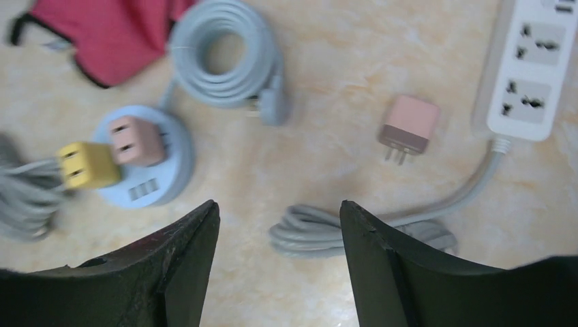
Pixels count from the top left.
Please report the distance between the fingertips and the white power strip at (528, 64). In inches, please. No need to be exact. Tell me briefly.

That's about 10 inches.

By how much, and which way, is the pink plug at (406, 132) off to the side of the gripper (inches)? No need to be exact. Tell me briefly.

4 inches right, roughly.

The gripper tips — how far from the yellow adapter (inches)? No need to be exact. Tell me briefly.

It measures 8 inches.

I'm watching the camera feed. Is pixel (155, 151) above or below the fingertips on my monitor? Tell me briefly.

Pixel (155, 151) appears above the fingertips in the image.

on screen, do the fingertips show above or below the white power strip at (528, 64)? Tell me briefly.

In the photo, the fingertips are below the white power strip at (528, 64).

